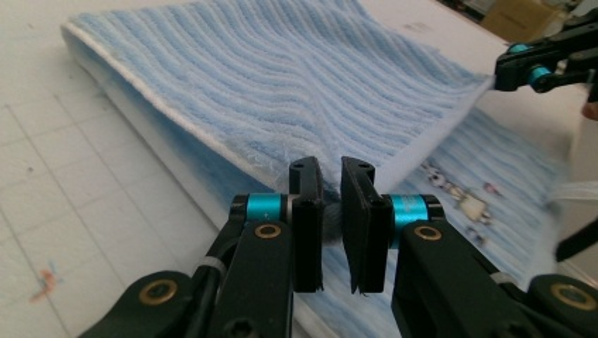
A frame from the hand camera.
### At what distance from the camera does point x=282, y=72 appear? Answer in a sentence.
That's 216 millimeters.

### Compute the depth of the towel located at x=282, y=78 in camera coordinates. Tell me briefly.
Approximately 211 millimeters.

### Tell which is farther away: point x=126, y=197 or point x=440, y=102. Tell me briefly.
point x=440, y=102

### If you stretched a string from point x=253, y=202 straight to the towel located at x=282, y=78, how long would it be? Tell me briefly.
Approximately 145 millimeters.

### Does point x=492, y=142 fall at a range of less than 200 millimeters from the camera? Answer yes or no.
No.

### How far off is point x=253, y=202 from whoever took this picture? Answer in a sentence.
The camera is 85 millimeters from point x=253, y=202.

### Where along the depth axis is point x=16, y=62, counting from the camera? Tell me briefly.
Close to 166 millimeters.

